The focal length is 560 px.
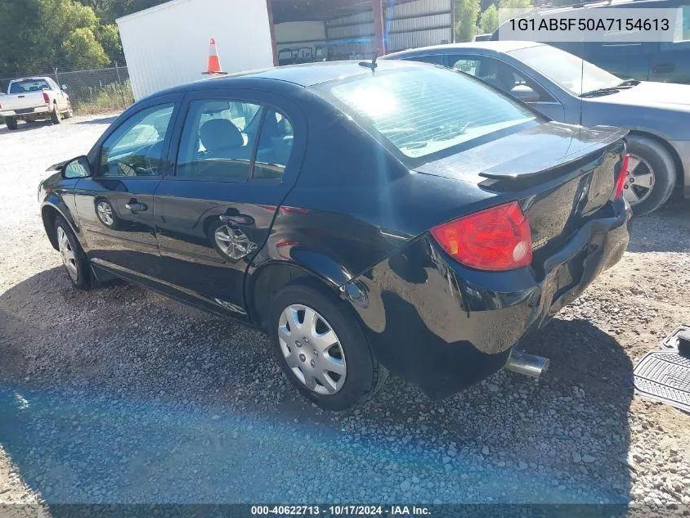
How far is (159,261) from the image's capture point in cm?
364

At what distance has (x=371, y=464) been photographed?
2.57 m

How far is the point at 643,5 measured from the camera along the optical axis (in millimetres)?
7749

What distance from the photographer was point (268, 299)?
3.11 metres

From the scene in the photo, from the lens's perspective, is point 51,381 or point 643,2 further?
point 643,2

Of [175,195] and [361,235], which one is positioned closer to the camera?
[361,235]

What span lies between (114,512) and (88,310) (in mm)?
2405

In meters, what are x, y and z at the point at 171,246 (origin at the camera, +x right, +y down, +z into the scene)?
(-1.08, -0.08, 3.46)

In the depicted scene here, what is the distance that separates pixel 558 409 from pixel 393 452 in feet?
2.80

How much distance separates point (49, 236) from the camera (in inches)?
202

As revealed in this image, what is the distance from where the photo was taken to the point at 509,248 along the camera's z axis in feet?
7.45

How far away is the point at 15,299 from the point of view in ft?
16.1

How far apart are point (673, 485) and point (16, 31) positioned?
1442 inches

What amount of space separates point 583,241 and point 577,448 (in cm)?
95

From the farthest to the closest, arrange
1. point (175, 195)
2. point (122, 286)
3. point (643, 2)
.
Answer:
point (643, 2)
point (122, 286)
point (175, 195)

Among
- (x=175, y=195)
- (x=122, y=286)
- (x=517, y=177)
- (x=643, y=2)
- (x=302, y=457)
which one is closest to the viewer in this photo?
(x=517, y=177)

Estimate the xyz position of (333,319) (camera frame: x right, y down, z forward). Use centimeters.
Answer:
(-6, 29, 263)

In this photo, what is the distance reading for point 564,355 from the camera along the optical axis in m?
3.16

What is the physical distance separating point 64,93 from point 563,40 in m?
19.9

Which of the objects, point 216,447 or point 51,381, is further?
point 51,381

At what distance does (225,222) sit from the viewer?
9.91 feet

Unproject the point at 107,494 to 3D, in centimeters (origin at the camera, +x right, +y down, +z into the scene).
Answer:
(-109, 108, 255)

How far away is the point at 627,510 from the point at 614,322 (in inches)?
59.1
